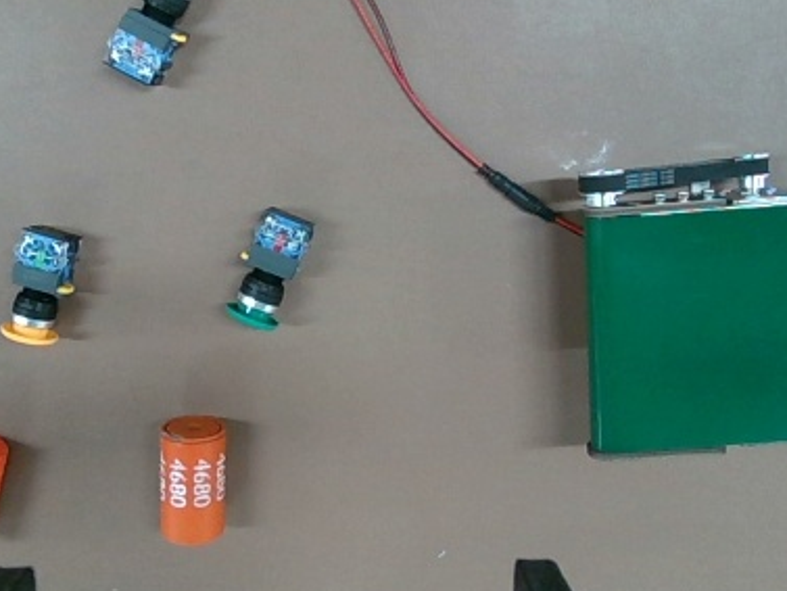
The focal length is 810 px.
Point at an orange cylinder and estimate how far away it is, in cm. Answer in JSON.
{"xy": [193, 445], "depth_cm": 54.8}
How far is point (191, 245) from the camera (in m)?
0.566
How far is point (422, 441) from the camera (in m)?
0.583
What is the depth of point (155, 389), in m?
0.588
